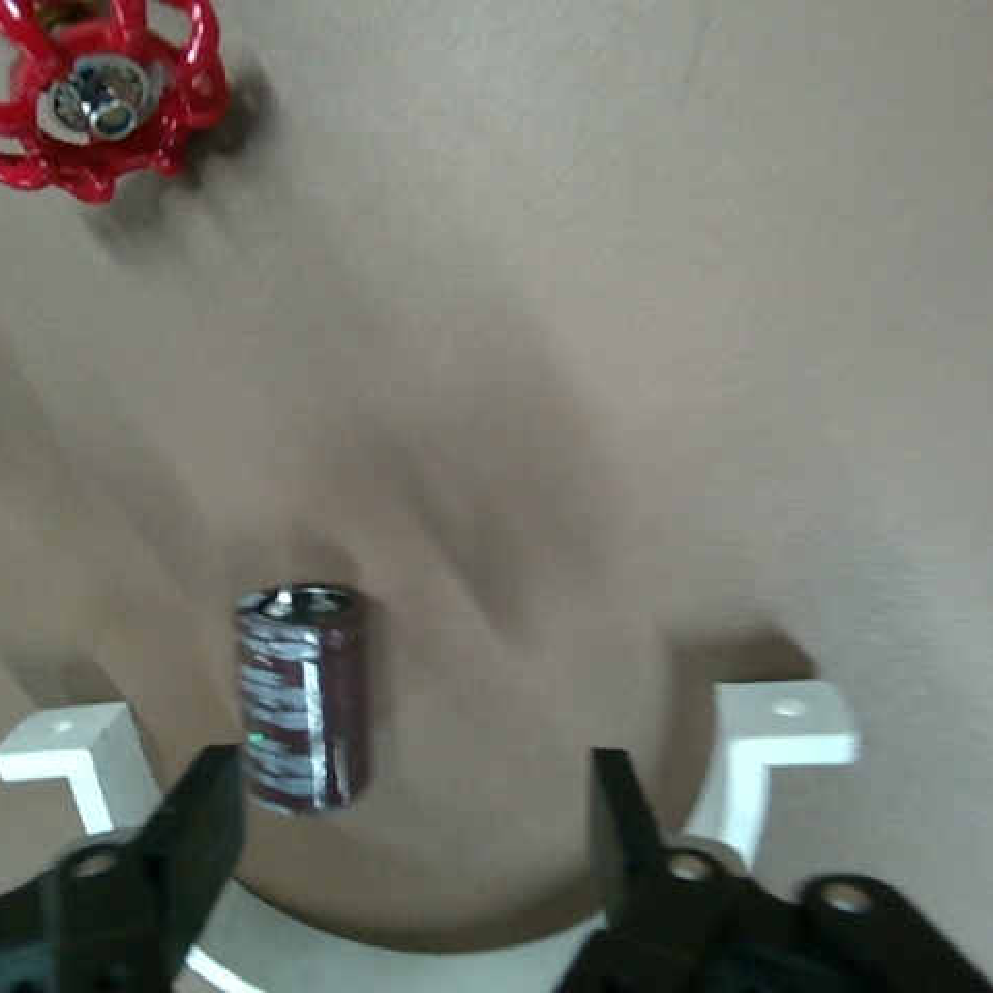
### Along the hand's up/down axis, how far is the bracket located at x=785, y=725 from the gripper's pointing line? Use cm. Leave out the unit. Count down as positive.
-1.5

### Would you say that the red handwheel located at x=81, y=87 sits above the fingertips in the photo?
yes

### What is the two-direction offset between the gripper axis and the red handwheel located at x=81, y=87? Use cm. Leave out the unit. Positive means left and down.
(5.5, -13.6)

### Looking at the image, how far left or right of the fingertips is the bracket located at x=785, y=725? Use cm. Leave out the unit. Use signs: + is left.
-7.9

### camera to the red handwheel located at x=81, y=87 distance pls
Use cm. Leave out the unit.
13.7

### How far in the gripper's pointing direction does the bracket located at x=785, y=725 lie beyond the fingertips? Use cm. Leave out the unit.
0.7

